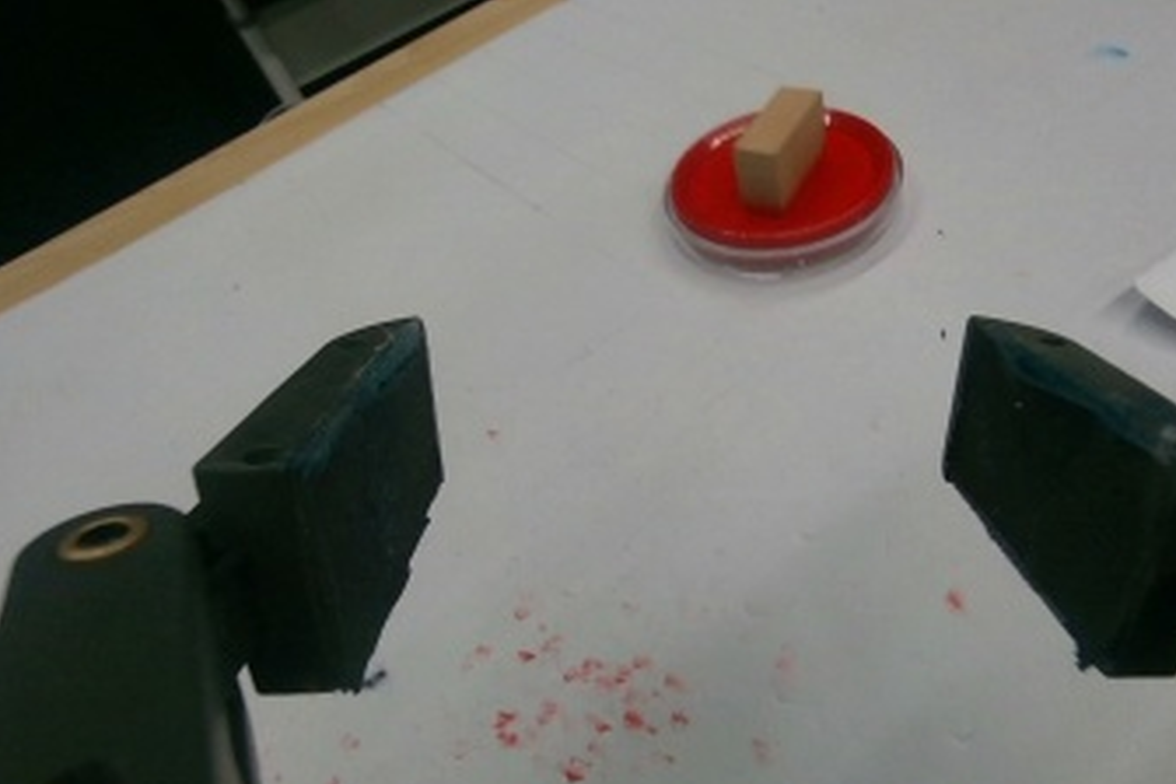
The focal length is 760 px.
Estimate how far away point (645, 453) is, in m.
0.213
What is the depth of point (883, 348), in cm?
21.9
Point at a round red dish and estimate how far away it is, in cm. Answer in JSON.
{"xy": [841, 197], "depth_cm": 24.3}
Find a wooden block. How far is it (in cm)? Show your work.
Location: (782, 145)
Endpoints: (744, 202), (812, 93)
Apparent span = √((812 - 744)² + (202 - 93)²) = 128 px
Actual span ≈ 4.0 cm
Distance = focal length × actual span / apparent span = 760 × 4.0 / 128 = 23.8 cm
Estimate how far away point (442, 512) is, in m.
0.214
